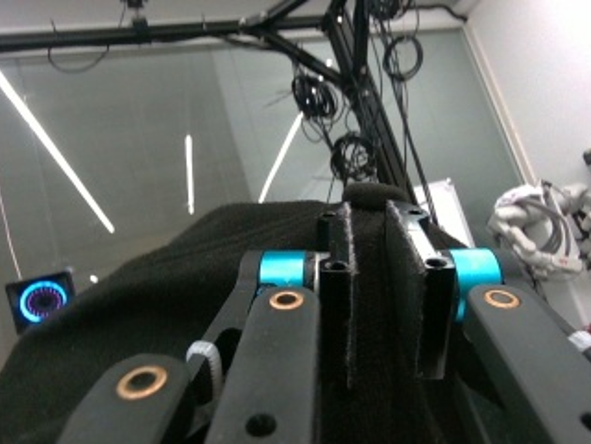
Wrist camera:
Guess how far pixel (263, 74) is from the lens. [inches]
124.8 inches.
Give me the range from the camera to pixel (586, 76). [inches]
107.2 inches.
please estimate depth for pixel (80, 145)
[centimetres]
269.8 centimetres.
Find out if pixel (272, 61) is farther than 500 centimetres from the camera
No.
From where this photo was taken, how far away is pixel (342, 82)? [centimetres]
146.4 centimetres.
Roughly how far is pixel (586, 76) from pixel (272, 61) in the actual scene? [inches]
92.3 inches.
